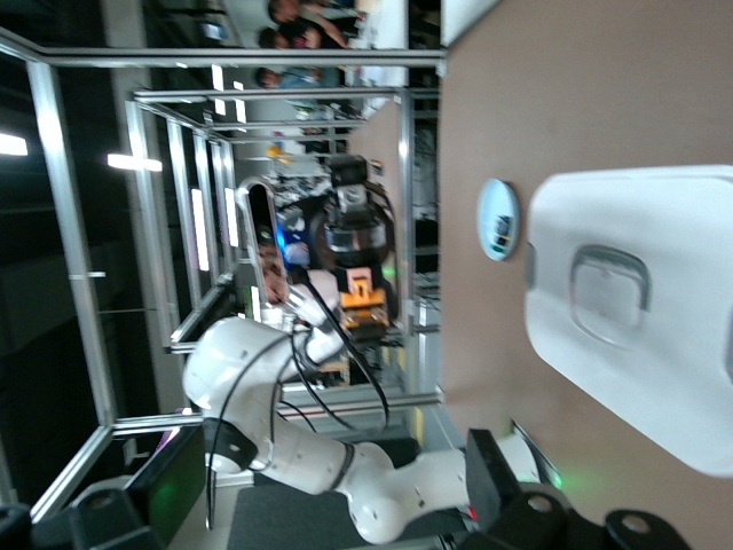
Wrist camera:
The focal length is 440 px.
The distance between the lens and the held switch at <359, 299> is 39.9 cm.
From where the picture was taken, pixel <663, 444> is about 37.9 cm away.
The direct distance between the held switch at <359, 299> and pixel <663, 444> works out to 29.2 cm.
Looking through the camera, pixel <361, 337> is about 41.1 cm away.
